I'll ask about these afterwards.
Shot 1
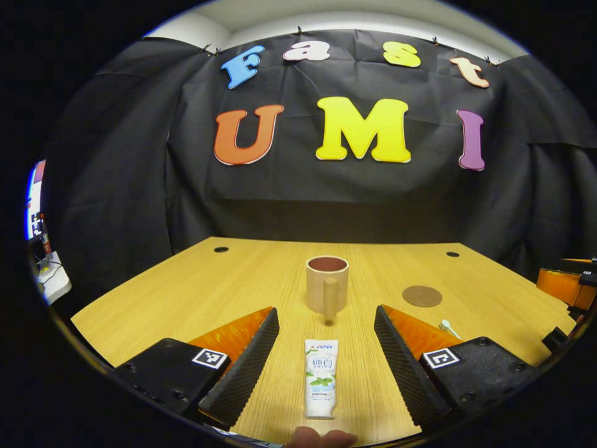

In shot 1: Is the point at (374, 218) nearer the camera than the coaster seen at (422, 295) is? No.
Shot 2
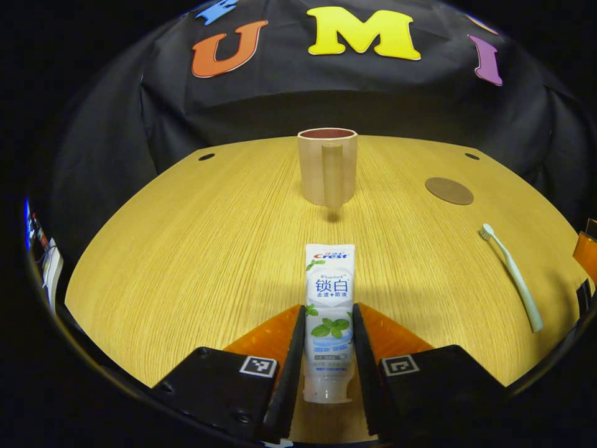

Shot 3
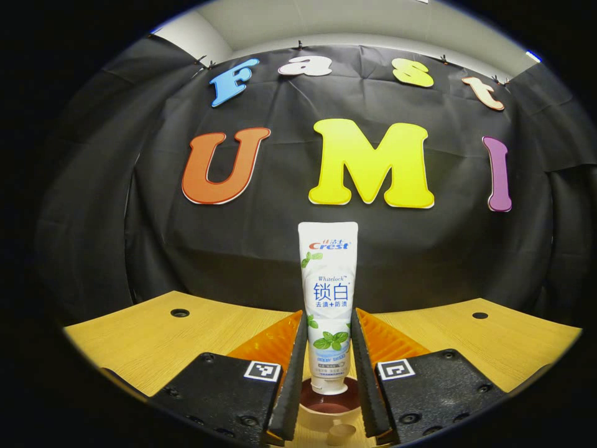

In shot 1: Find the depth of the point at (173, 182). Around 69.9 cm.
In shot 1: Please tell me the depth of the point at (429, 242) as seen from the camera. Around 62.6 cm.
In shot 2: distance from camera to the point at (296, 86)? Around 45.1 cm.
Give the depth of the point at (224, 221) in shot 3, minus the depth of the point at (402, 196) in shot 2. 26.2 cm.
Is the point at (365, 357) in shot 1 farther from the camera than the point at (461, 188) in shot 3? No.
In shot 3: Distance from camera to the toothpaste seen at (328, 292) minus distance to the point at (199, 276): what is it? Around -38.6 cm.
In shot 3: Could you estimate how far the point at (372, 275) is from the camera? Around 44.3 cm.
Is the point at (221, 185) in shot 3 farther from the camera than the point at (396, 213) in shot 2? Yes.
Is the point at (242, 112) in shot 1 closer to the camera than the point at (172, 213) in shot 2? No.
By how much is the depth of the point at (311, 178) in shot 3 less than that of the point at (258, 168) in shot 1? 18.5 cm.
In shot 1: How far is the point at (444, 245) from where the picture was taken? Around 56.8 cm.
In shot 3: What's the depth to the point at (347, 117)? Around 49.9 cm.
